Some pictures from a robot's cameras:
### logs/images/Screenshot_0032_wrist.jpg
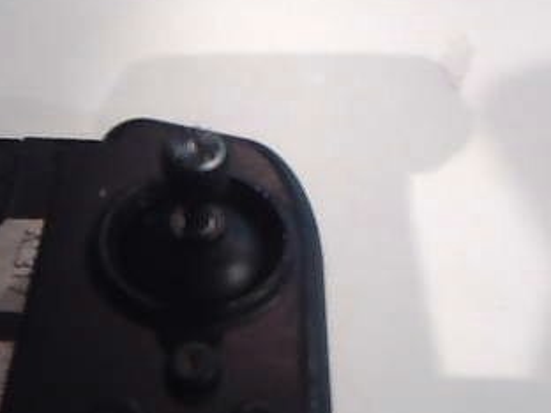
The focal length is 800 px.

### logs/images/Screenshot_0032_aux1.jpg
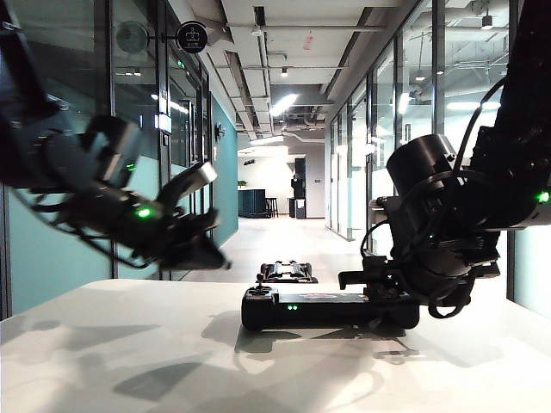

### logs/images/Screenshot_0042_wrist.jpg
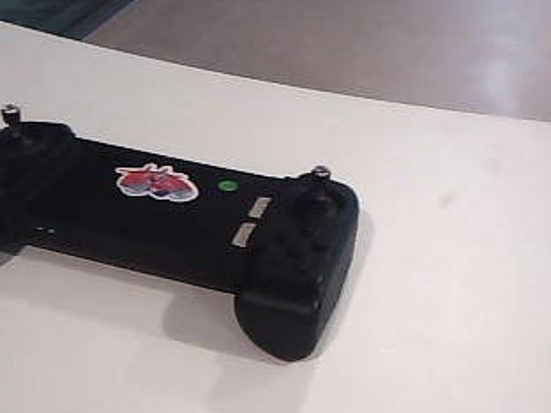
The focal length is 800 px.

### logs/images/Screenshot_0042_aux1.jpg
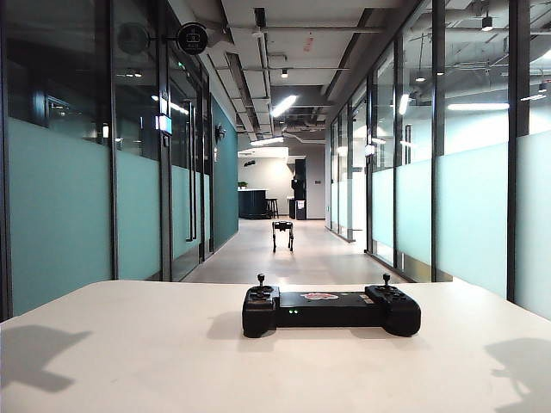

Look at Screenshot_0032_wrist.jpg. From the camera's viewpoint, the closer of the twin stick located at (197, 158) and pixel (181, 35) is the twin stick located at (197, 158).
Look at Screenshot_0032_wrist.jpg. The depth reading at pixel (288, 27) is 8.3 in.
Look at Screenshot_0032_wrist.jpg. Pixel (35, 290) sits 4.7 in from the camera.
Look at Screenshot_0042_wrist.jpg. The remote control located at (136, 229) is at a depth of 15.8 in.
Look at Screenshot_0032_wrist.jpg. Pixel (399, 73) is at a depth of 8.0 in.
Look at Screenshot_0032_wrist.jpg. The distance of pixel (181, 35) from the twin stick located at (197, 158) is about 4.1 in.
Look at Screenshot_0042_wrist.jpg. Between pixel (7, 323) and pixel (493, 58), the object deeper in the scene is pixel (493, 58).
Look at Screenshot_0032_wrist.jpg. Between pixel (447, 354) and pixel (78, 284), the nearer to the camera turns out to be pixel (78, 284).
